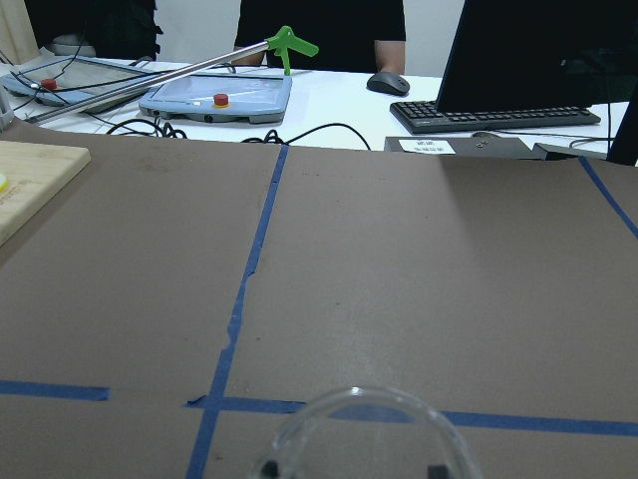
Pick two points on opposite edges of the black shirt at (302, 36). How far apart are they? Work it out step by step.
Real span: about 50.0 cm
Endpoints: (236, 36), (405, 36)
Span in the image = 405 - 236 = 169 px
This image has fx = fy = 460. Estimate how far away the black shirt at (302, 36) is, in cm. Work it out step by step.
Distance from the camera = focal length * real span / span in the image = 460 * 50.0 / 169 = 136.1 cm
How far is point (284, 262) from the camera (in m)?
0.430
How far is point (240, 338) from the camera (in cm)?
35.5
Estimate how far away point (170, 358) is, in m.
0.336
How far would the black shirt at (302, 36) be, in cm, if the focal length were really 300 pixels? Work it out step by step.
Distance from the camera = focal length * real span / span in the image = 300 * 50.0 / 169 = 88.8 cm
